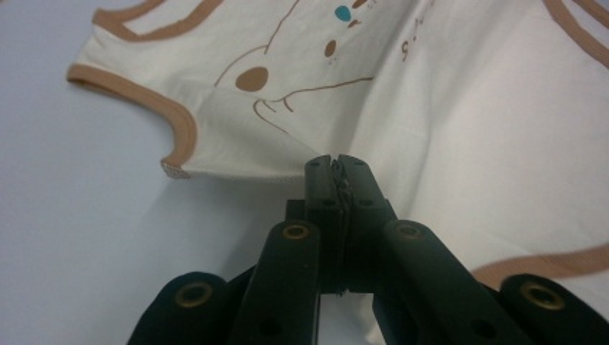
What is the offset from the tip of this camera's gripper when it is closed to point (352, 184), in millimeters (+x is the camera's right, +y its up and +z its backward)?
(5, 4, 21)

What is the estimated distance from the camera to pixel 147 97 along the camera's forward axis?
8.01 inches

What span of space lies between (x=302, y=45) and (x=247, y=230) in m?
0.130

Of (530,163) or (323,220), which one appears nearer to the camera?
(323,220)

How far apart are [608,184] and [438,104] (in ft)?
0.318

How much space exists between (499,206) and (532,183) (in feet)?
0.079

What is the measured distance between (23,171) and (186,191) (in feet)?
0.354

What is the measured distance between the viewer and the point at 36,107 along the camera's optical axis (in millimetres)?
211

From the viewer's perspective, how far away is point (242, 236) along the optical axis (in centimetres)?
16.8

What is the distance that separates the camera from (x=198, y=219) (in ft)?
0.567

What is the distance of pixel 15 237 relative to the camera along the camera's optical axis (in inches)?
6.93

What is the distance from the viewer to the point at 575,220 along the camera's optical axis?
0.160 metres

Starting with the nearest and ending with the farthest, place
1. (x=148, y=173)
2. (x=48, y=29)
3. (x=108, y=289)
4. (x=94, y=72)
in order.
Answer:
(x=108, y=289) < (x=148, y=173) < (x=94, y=72) < (x=48, y=29)

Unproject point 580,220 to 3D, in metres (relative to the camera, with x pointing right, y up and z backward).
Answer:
(0.143, -0.025, -0.160)

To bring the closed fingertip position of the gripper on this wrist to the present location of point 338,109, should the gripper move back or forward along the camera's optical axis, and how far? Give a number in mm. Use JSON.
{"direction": "forward", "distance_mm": 75}

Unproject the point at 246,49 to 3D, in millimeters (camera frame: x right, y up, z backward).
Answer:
(-41, 86, -218)

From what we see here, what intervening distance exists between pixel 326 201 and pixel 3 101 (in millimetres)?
258

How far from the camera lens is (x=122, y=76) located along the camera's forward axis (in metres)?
0.213

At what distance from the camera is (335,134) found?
181 mm

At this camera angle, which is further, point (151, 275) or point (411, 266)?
point (151, 275)

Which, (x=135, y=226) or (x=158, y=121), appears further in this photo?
(x=158, y=121)

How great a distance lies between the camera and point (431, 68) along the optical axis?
0.654 ft

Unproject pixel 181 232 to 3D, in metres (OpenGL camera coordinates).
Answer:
(-0.068, -0.033, -0.171)

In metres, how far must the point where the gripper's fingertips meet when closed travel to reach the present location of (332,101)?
0.095

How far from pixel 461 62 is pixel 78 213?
0.254 metres

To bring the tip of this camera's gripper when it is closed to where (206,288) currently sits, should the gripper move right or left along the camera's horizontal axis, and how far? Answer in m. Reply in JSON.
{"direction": "left", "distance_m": 0.029}

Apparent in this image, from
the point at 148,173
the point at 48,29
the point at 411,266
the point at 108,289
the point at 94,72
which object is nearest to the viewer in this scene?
the point at 411,266
